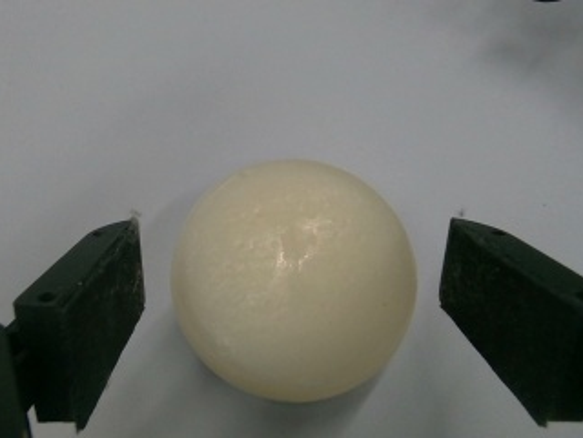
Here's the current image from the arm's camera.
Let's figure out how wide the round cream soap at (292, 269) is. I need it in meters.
About 0.06 meters
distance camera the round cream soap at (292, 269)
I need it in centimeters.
About 10 centimeters
